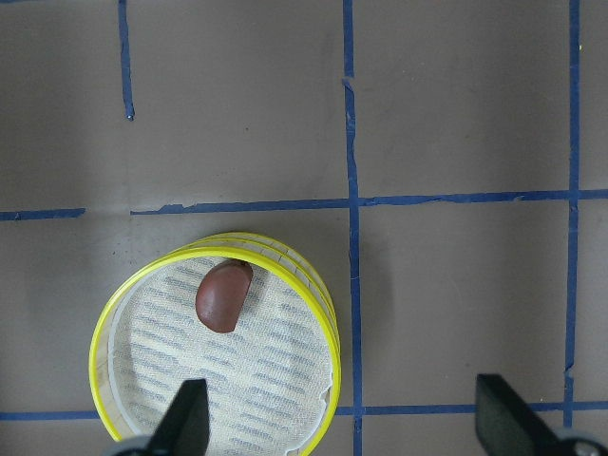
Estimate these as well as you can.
How far into the scene is the spot at 279,389, counting from the camera? Measure in mm. No need to be exact. Leave out the unit. Answer: 416
Give me the depth of the spot at 454,215. Measure in mm. No need to be exact. Leave out the unit. Answer: 481
i need the depth for the spot at 548,102
Measure in mm. No need to be exact. Leave out the unit. Answer: 466
What's the range from the camera to the spot at 280,188? Measure in mm. No need to be exact. Leave out the unit. Answer: 485
What's the camera depth reading for the spot at 534,299? Measure in mm. No need to be exact. Leave out the unit. Answer: 487
